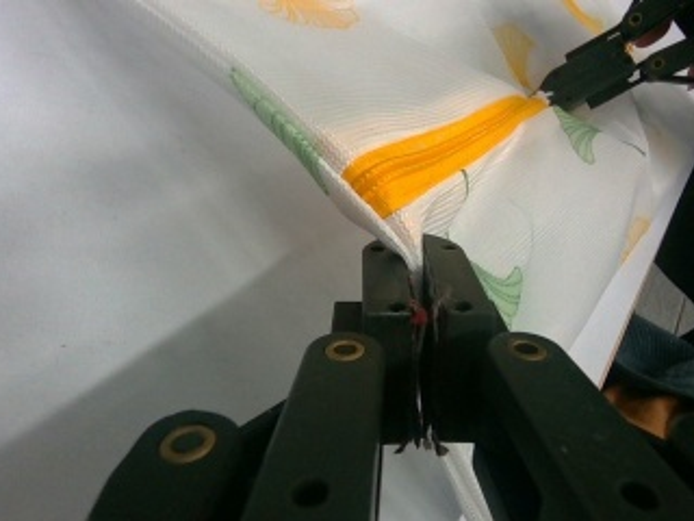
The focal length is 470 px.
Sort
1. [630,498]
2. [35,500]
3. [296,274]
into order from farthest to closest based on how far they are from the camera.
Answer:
1. [296,274]
2. [35,500]
3. [630,498]

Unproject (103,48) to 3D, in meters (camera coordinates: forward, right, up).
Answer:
(0.148, -0.076, 0.066)

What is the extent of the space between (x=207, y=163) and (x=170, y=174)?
1.3 centimetres

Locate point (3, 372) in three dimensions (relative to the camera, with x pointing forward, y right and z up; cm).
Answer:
(11.3, -8.1, -2.6)

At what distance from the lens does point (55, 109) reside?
5.38 inches

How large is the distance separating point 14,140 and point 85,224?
0.03 m

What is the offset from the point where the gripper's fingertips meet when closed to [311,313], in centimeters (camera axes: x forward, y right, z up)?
(4.5, -2.6, -1.1)

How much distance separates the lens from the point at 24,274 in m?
0.12

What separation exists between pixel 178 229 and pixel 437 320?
94 millimetres

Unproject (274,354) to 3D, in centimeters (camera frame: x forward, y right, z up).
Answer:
(14.6, -2.2, -2.9)

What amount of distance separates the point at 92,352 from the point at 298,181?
87mm

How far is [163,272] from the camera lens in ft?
0.45

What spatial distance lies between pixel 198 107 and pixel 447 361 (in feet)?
0.41

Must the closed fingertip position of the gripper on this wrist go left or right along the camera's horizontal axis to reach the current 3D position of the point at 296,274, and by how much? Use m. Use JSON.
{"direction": "left", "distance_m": 0.031}

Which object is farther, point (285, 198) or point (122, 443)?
point (285, 198)

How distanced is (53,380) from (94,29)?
10.6 centimetres

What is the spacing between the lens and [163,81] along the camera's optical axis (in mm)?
155

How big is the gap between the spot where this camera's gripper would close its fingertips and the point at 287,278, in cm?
5.7

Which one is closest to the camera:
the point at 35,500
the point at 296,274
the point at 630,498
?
the point at 630,498

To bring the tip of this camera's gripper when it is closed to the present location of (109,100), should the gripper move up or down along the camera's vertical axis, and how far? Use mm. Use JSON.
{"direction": "up", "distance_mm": 55}

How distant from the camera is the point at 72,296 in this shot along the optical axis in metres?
0.12

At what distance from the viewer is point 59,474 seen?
0.11 meters

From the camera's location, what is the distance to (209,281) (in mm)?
144

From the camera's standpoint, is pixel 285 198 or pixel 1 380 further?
pixel 285 198

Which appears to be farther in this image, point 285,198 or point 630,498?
point 285,198

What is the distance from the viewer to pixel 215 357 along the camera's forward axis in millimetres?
138

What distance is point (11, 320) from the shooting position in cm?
11.7
